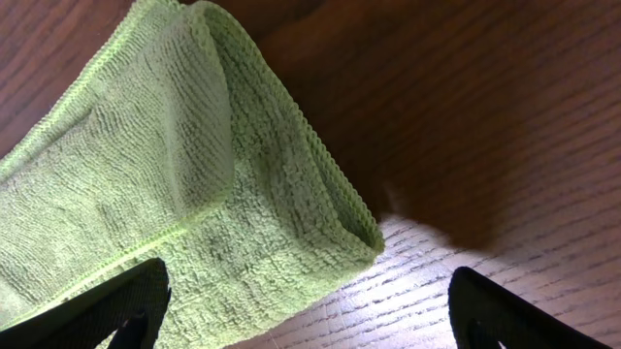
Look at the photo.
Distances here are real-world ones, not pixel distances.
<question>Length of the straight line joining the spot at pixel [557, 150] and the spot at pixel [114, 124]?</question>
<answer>14.9 cm</answer>
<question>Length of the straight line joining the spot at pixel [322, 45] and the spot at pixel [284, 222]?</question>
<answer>6.0 cm</answer>
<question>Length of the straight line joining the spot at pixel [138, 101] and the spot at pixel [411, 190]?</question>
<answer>10.2 cm</answer>
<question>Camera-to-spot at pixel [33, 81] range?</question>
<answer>14.4 cm</answer>
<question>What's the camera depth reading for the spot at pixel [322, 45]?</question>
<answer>10.5 cm</answer>
